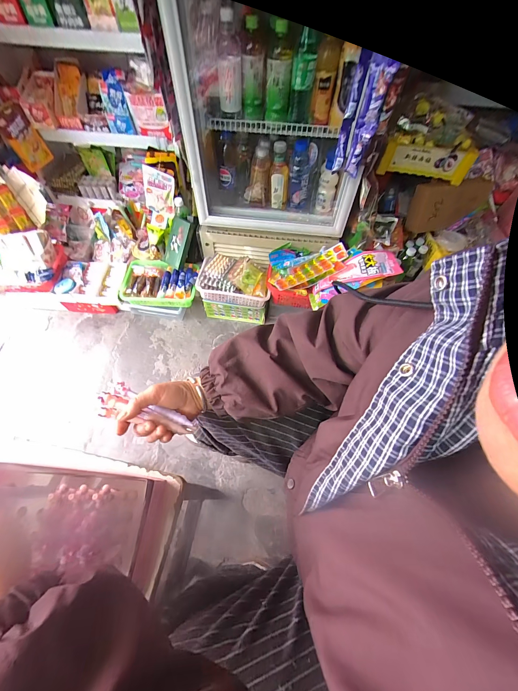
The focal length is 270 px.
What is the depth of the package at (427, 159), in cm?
90.3
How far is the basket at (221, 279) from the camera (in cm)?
103.6
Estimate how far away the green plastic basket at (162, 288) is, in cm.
106.1
